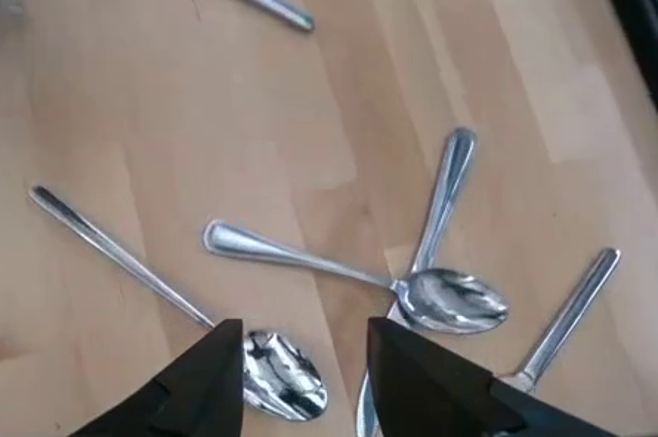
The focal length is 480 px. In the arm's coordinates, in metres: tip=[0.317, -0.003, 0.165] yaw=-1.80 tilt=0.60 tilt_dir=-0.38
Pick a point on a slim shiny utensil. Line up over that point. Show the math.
Slim shiny utensil: at (595, 273)
Where the gripper would land: (247, 363)
Error right in the image ≈ 0.231 m
Error up in the image ≈ 0.057 m
Image right, in the arm's axes = (cos(yaw), sin(yaw)) = (cos(-1.80), sin(-1.80)) = (-0.227, -0.974)
Image up, in the arm's axes = (-sin(yaw), cos(yaw)) = (0.974, -0.227)
Move = error right × image right + error up × image up = 0.231 × (-0.227, -0.974) + 0.057 × (0.974, -0.227) = (0.003, -0.238) m
New position = tip + move = (0.317, -0.003) + (0.003, -0.238) = (0.320, -0.241) m
Distance to move = √(0.003² + (-0.238)²) = 0.238 m
Already lined up (within 0.02 m)? 0.238 ≥ 0.02, so no
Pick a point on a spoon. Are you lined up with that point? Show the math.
Spoon: at (283, 384)
Where the gripper would land: (247, 363)
Error right in the image ≈ 0.017 m
Error up in the image ≈ -0.012 m
Image right, in the arm's axes = (cos(yaw), sin(yaw)) = (cos(-1.80), sin(-1.80)) = (-0.227, -0.974)
Image up, in the arm's axes = (-sin(yaw), cos(yaw)) = (0.974, -0.227)
Move = error right × image right + error up × image up = 0.017 × (-0.227, -0.974) + (-0.012) × (0.974, -0.227) = (-0.016, -0.014) m
New position = tip + move = (0.317, -0.003) + (-0.016, -0.014) = (0.301, -0.017) m
Distance to move = √((-0.016)² + (-0.014)²) = 0.021 m
Lined up (within 0.02 m)? 0.021 ≥ 0.02, so no
